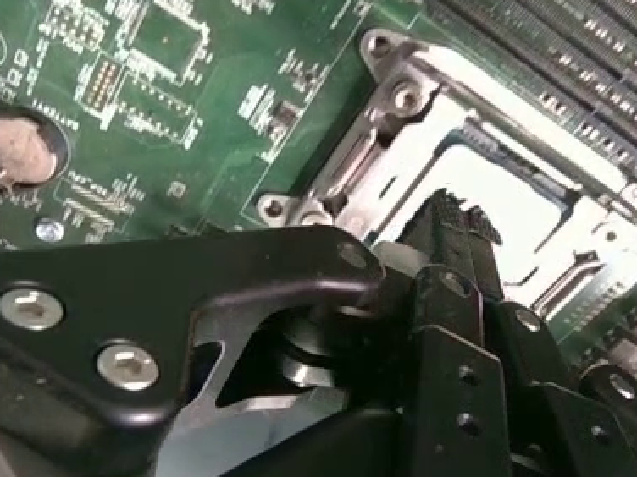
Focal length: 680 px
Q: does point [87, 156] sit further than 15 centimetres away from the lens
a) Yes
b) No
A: a) Yes
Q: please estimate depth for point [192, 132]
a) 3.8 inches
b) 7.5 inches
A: b) 7.5 inches
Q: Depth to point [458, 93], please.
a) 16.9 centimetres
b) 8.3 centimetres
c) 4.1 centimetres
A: a) 16.9 centimetres
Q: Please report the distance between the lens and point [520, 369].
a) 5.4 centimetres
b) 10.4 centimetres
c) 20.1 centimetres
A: b) 10.4 centimetres
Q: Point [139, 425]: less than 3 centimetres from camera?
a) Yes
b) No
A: b) No
